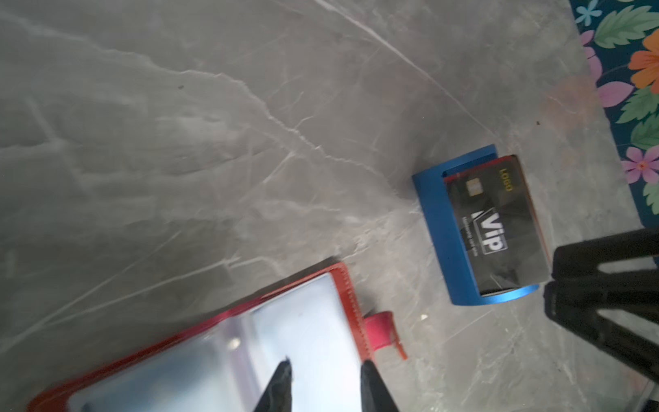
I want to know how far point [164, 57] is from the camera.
0.158 m
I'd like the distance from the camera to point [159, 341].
0.132 m
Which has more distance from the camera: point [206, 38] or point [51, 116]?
point [206, 38]
